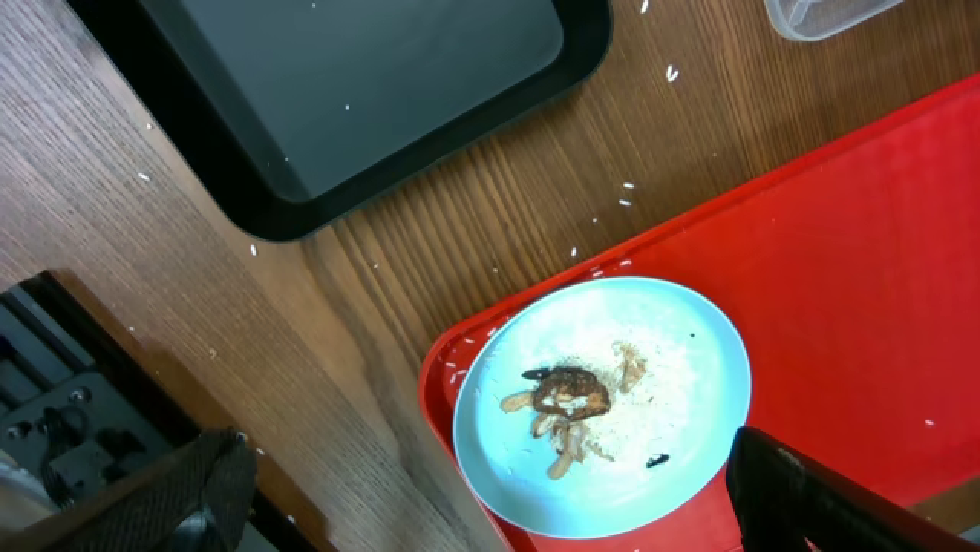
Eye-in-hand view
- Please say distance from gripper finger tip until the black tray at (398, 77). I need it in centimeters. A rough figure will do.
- Approx. 20cm
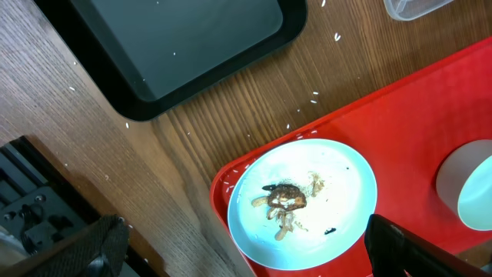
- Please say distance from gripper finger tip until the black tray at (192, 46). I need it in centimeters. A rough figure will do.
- Approx. 20cm
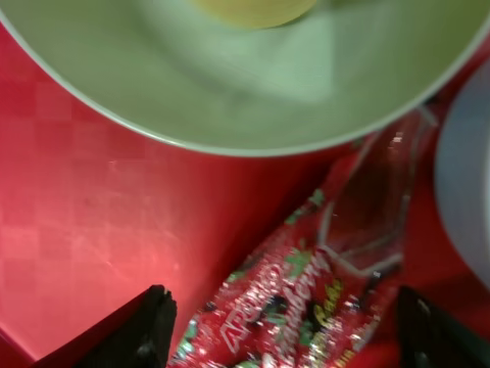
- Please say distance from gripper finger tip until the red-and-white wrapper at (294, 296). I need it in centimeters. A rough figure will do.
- Approx. 3cm
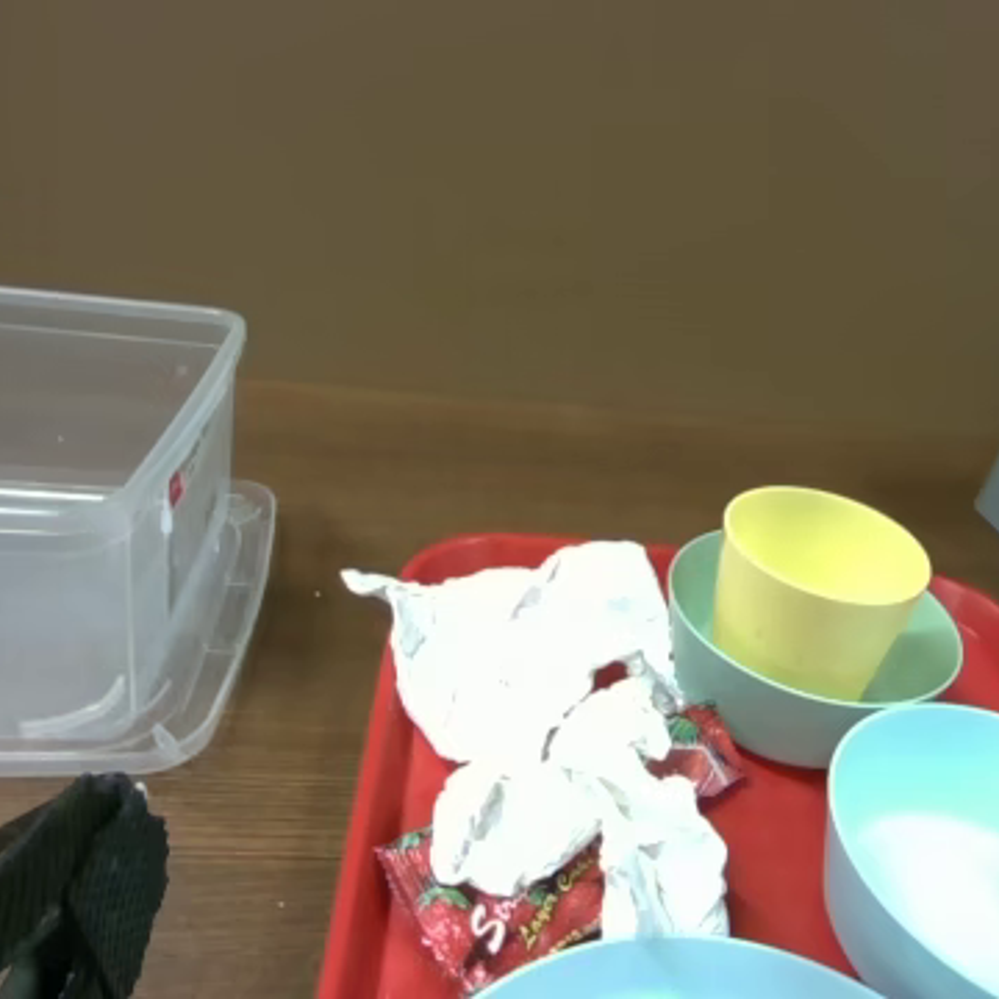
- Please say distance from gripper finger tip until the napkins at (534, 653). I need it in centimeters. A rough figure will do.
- Approx. 27cm
